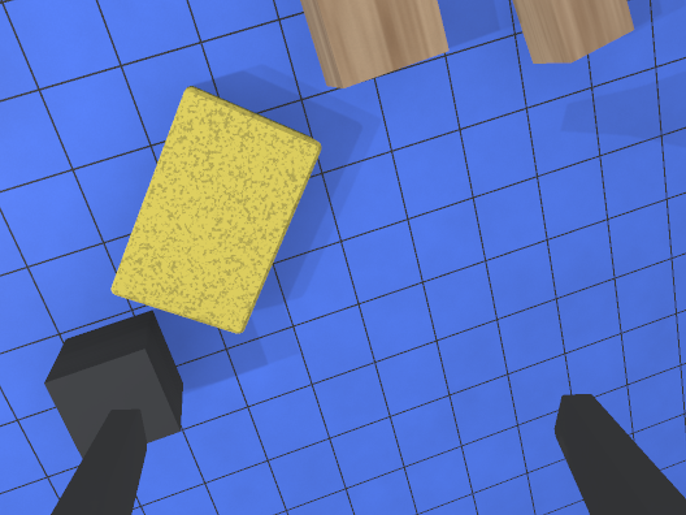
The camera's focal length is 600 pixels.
**Could you estimate how far the cube @ x=117, y=380 is from the camera? Answer in a sentence.**
The cube @ x=117, y=380 has a depth from the camera of 272 millimetres.

**Could you estimate how far the block @ x=367, y=4 is from the camera? Answer in a sentence.**
The block @ x=367, y=4 has a depth from the camera of 256 millimetres.

**Could you estimate how far pixel x=532, y=172 is from the camera? Answer in a sentence.**
Pixel x=532, y=172 has a depth from the camera of 339 millimetres.

